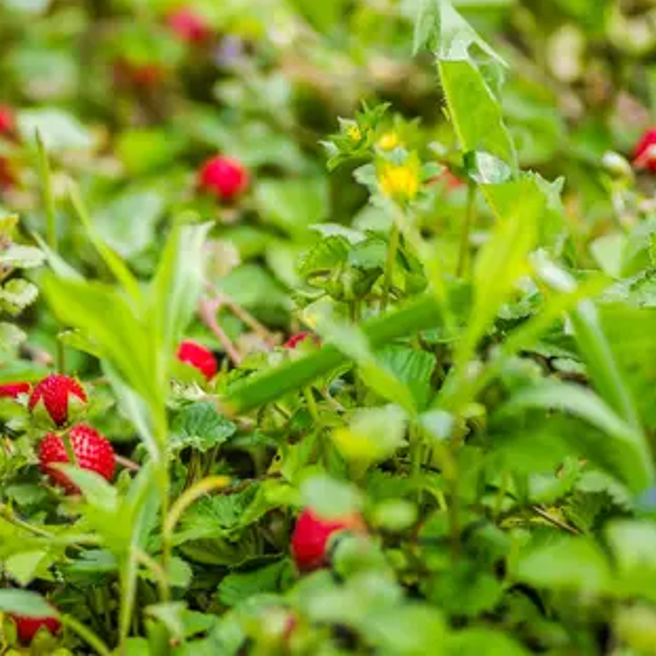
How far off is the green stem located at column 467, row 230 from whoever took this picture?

In this image, the depth of the green stem located at column 467, row 230 is roughly 31.4 centimeters.

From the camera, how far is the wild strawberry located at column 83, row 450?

Measured from the camera, the wild strawberry located at column 83, row 450 is 29.7 centimeters away.

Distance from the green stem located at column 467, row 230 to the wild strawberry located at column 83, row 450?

As the crow flies, the wild strawberry located at column 83, row 450 to the green stem located at column 467, row 230 is 7.7 centimeters.

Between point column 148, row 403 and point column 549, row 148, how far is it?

Straight-line distance, point column 549, row 148 to point column 148, row 403: 16.5 centimeters.

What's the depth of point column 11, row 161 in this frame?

Measured from the camera, point column 11, row 161 is 42.1 centimeters away.

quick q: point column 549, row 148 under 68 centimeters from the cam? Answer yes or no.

yes

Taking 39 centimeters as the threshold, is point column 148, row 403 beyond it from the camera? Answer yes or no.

no

